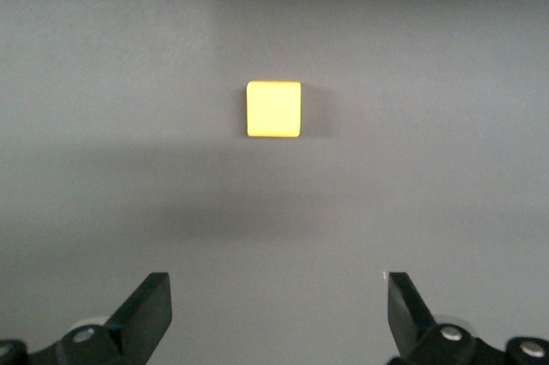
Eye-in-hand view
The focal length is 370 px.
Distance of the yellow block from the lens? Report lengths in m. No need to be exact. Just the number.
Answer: 0.35
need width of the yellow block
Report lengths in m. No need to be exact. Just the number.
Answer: 0.05
